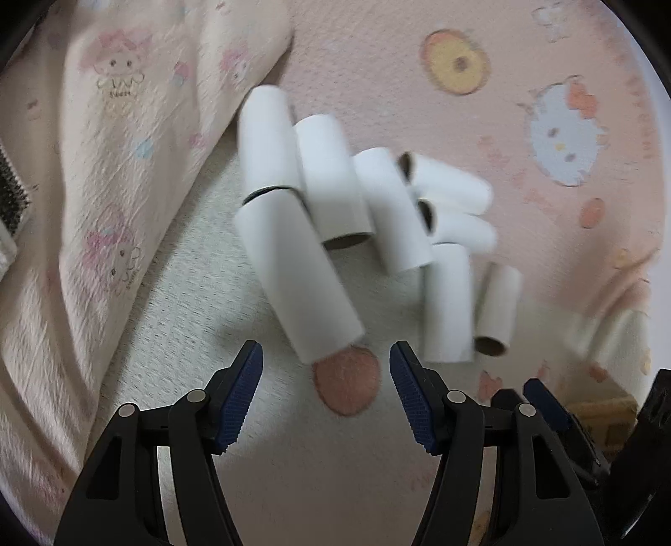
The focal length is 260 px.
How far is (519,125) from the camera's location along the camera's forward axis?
0.19 metres

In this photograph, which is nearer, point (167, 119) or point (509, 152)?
point (167, 119)

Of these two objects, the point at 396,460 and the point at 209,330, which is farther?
the point at 396,460

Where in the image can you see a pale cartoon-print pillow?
[105, 168]

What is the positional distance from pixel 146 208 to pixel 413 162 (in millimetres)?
209

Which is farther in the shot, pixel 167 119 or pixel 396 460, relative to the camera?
pixel 396 460

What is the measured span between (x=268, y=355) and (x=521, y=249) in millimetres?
359

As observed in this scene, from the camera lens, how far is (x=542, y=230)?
28.4cm

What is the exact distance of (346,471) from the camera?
0.523ft

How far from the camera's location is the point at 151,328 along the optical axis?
131mm

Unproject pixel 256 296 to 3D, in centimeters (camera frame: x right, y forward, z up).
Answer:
(-5.0, 16.8, -1.1)

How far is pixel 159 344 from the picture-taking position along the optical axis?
131 millimetres

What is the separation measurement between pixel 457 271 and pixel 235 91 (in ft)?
0.74

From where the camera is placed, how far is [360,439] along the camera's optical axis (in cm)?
17.1

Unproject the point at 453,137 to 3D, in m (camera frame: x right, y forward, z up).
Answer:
(0.123, 0.211, 0.143)

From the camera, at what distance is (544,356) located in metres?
0.33

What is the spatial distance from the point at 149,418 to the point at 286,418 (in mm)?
109

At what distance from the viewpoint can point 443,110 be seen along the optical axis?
19.0 centimetres
